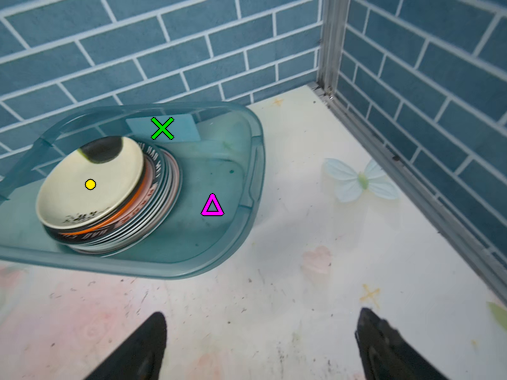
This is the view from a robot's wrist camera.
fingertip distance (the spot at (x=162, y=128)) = 14.3 inches
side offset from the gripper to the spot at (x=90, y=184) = 10.0 inches left
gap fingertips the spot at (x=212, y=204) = 10.1 inches
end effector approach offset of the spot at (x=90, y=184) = 9.7 inches
